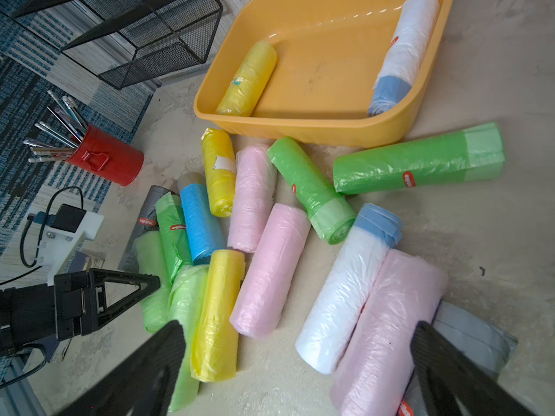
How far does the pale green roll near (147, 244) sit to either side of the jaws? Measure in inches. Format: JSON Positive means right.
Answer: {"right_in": -9.3}
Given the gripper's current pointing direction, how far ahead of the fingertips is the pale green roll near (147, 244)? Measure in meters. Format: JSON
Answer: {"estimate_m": 0.237}
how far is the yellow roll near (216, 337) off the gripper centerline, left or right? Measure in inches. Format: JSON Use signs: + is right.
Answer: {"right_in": -3.6}
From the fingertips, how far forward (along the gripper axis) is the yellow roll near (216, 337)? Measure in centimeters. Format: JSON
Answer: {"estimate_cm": 11.0}
